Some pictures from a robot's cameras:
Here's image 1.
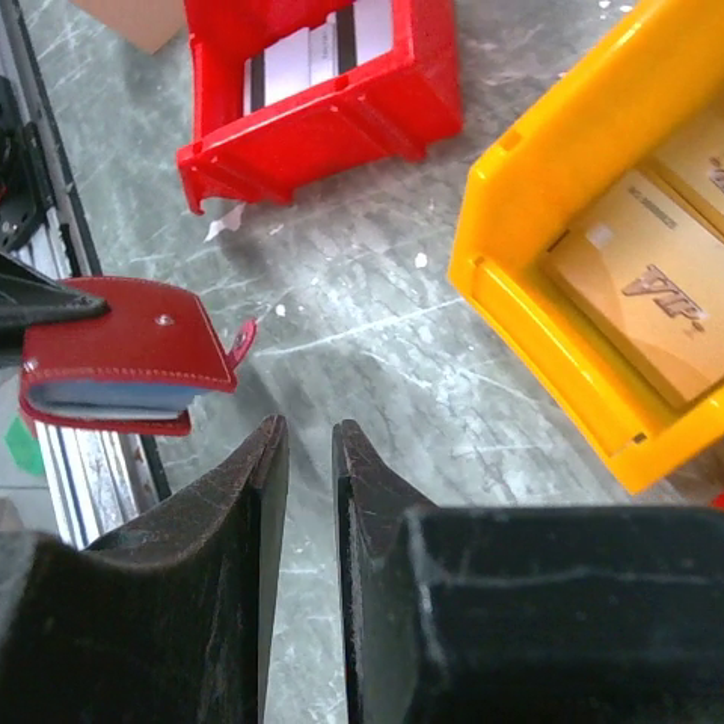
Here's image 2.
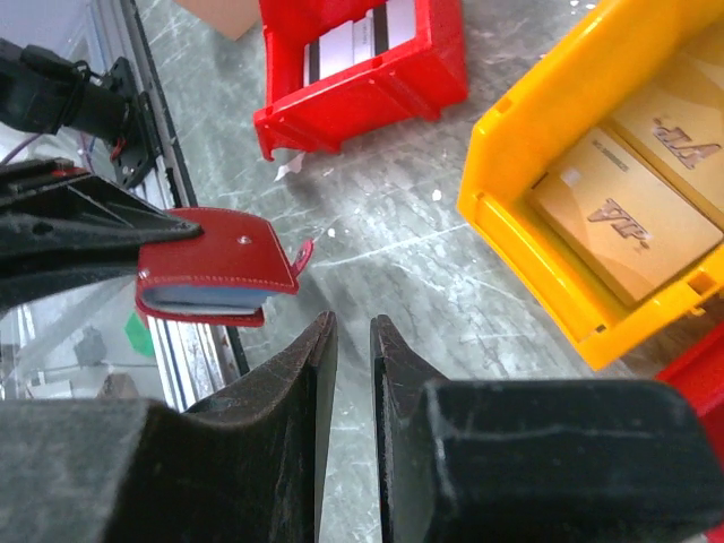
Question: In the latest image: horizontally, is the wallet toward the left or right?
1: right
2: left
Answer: 2

